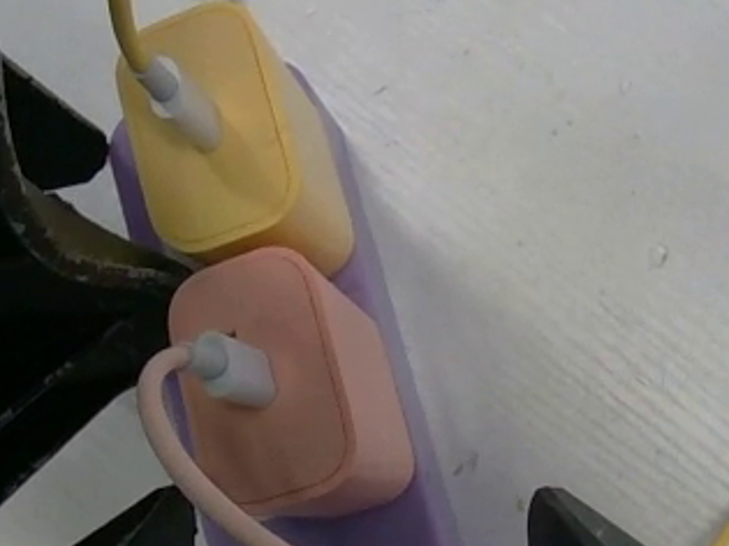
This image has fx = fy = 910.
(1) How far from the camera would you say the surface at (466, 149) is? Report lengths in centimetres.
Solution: 22.4 cm
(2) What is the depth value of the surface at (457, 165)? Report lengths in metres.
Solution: 0.224 m
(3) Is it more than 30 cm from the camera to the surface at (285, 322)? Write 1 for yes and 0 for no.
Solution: 0
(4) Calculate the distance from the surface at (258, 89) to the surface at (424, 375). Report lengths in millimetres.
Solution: 86 mm
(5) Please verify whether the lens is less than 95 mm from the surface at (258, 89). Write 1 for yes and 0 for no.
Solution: 0
